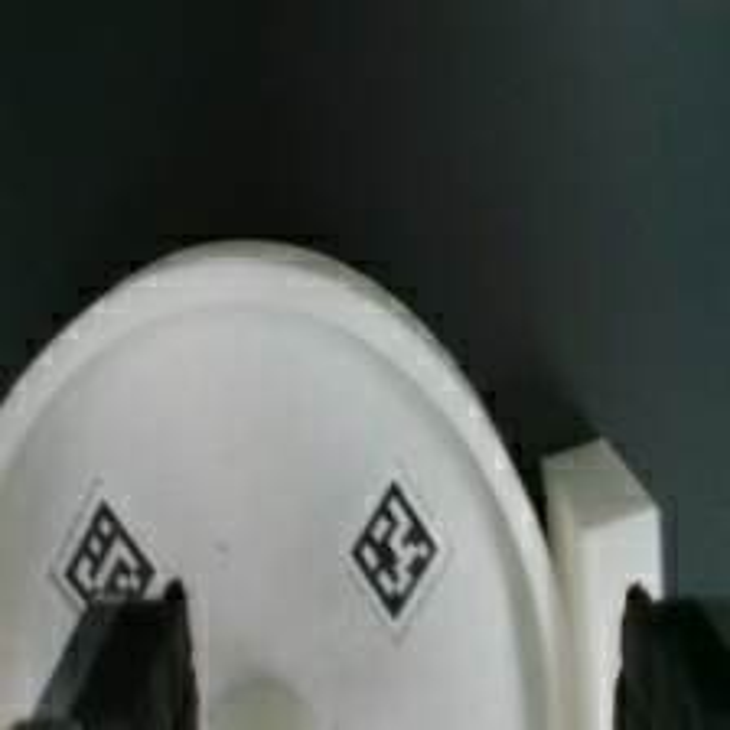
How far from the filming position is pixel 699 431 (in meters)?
0.17

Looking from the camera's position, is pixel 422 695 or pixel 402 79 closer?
pixel 402 79

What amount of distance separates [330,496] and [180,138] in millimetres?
74

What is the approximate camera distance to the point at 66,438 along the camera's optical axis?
0.15 m

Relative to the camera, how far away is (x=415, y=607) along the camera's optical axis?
0.542 ft

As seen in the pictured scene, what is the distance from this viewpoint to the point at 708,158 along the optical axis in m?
0.16

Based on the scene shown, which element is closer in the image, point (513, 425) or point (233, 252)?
point (233, 252)

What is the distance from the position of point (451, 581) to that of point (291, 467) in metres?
0.06

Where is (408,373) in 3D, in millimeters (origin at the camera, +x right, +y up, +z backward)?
(11, -2, -143)

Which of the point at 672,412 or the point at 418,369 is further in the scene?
the point at 672,412

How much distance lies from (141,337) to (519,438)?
0.381ft

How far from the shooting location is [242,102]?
0.15m

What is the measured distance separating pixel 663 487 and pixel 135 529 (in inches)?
6.64

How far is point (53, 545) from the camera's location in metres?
0.16

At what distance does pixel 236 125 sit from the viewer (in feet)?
0.49

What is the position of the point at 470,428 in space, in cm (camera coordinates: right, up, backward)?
(2.9, -1.1, -14.7)

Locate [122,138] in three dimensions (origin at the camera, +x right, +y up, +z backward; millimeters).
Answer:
(-71, 35, -147)

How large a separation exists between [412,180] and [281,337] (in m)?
0.05

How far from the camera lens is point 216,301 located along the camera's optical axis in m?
0.14

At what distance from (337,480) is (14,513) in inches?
3.71

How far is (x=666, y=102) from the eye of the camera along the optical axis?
0.15m
